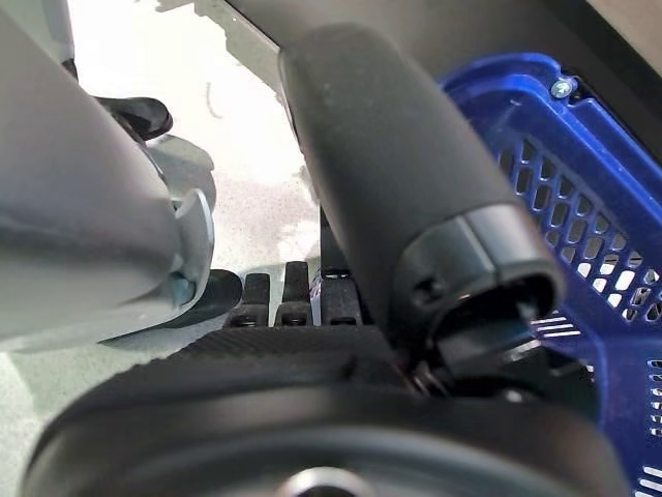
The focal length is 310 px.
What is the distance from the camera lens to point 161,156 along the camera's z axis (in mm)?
471

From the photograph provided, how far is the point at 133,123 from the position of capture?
1.416 feet

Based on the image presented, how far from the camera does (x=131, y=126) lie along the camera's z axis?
428 millimetres

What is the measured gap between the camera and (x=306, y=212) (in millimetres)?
501

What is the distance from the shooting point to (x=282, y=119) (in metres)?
0.533

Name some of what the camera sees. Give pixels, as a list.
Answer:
- basket (578, 207)
